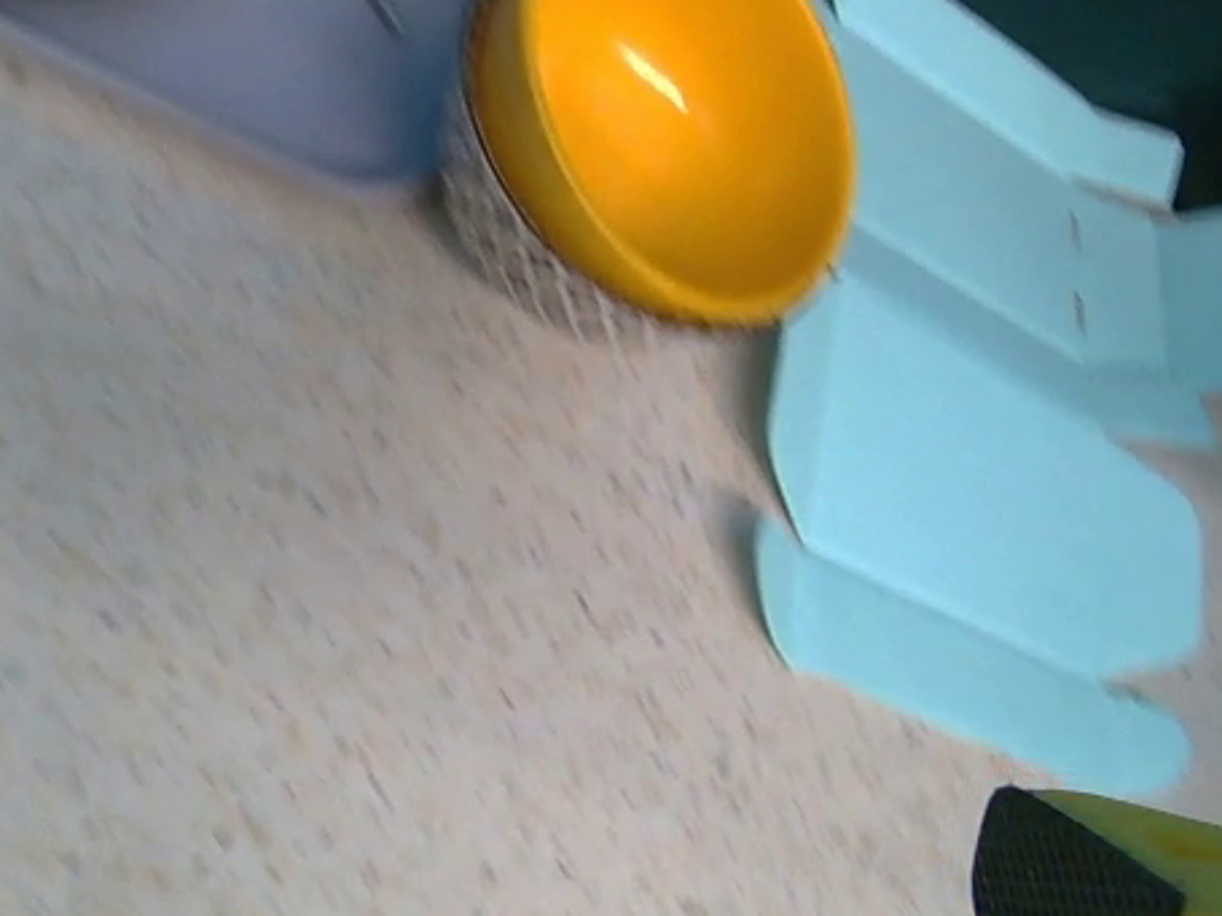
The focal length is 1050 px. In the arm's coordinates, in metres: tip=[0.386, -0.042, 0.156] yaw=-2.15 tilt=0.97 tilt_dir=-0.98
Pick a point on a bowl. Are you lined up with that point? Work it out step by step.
Bowl: pixel (662, 100)
Going straight down, the gripper lands at: (131, 860)
Error right in the picture ≈ 0.110 m
Error up in the picture ≈ 0.200 m
Picture right, in the arm's axes = (cos(yaw), sin(yaw)) = (cos(-2.15), sin(-2.15)) = (-0.547, -0.837)
Picture up, in the arm's axes = (-sin(yaw), cos(yaw)) = (0.837, -0.547)
Move = error right · picture right + error up · picture up = 0.110 · (-0.547, -0.837) + 0.200 · (0.837, -0.547) = (0.107, -0.201) m
Target = tip + move = (0.386, -0.042) + (0.107, -0.201) = (0.493, -0.243) m
Distance to move = √(0.107² + (-0.201)²) = 0.228 m
Lined up (within 0.02 m)? 0.228 ≥ 0.02, so no
